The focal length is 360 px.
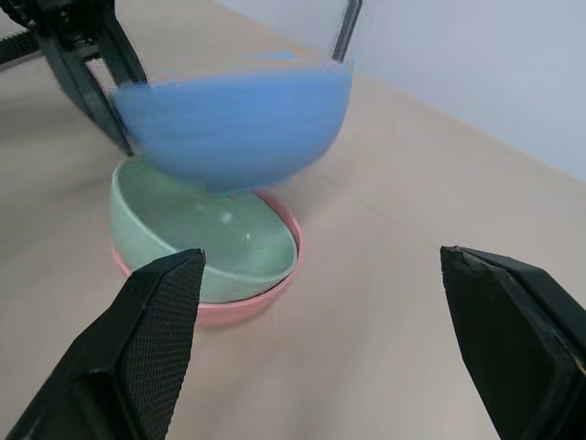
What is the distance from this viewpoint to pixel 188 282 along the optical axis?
8.8 cm

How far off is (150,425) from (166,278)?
27mm

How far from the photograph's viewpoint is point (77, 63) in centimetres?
17.7

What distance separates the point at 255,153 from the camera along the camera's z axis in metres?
0.172

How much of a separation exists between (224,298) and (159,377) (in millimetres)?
141

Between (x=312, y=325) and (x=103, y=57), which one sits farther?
(x=312, y=325)

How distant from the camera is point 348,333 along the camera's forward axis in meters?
0.281

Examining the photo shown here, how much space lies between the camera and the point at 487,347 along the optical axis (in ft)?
0.246

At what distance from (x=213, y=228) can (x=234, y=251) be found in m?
0.028

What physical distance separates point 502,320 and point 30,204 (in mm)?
341

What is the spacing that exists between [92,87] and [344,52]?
78.6 cm

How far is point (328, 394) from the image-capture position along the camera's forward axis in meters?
0.244

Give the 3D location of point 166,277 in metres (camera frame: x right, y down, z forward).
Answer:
(-0.026, 0.012, 0.076)

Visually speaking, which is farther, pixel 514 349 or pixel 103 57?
pixel 103 57

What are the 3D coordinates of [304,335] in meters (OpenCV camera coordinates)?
(0.012, 0.087, 0.271)

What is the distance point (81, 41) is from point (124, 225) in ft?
0.307

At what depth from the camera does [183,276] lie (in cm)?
8.5

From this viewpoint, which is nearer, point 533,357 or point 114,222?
point 533,357

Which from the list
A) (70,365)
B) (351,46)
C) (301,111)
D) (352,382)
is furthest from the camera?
(351,46)

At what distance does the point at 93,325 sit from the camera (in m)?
0.064

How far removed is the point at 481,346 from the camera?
78 mm

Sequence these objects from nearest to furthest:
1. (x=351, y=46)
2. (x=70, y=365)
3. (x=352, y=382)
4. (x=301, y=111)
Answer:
(x=70, y=365) < (x=301, y=111) < (x=352, y=382) < (x=351, y=46)

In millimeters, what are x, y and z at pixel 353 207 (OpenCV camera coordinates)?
(73, -14, 404)
